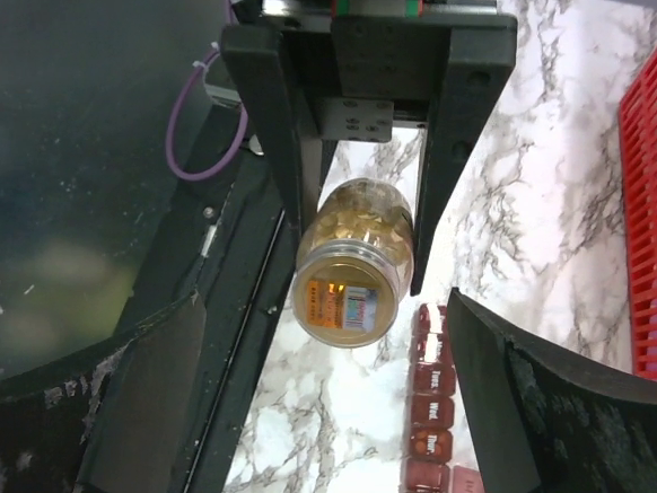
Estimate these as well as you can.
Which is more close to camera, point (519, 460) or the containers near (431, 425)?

Point (519, 460).

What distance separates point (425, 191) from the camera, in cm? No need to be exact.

18 cm.

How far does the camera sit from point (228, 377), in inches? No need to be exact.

18 in.

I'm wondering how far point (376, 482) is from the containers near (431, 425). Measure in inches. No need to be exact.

3 in.

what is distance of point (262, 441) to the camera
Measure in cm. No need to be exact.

42 cm.

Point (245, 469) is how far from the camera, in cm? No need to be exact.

42 cm.

